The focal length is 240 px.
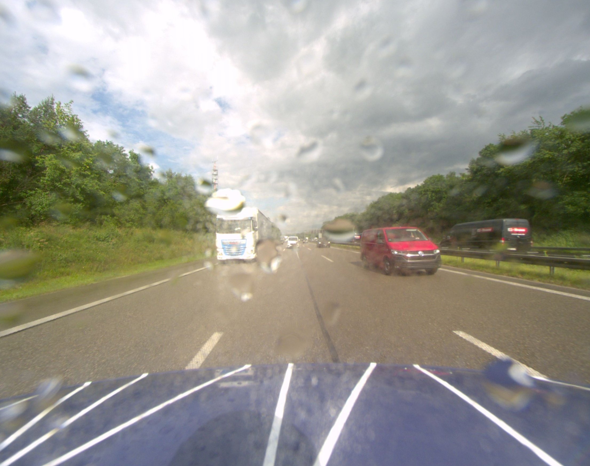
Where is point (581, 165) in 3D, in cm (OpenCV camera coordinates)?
(3660, -854, 3206)

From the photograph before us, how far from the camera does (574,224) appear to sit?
1244 cm

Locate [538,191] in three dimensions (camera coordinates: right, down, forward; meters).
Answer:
(37.72, -6.28, 38.67)

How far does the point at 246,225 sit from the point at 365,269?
8.84 m

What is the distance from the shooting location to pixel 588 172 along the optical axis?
3099 cm

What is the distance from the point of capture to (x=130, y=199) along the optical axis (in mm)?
30873

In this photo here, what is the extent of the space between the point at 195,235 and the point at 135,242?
55.2 ft

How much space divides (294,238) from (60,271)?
32.8 metres

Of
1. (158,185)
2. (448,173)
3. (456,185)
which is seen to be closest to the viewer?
(158,185)

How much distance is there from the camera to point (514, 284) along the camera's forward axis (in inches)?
311

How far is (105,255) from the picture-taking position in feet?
50.3

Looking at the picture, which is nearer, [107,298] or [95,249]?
[107,298]

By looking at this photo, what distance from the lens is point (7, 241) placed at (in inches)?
456

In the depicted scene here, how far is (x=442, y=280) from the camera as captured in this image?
8986 mm

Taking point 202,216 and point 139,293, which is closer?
point 139,293

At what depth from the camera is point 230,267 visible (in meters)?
15.0

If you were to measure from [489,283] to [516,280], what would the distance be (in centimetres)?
91

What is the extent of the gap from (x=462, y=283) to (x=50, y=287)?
16442 mm

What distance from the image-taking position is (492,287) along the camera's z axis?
7.70 meters

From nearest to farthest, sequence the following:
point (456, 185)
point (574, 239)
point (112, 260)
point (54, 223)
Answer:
point (574, 239) → point (112, 260) → point (54, 223) → point (456, 185)

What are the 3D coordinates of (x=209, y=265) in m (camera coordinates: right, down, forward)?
(-5.77, 2.24, 16.25)

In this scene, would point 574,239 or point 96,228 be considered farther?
point 96,228

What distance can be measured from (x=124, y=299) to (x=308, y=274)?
7.25 metres
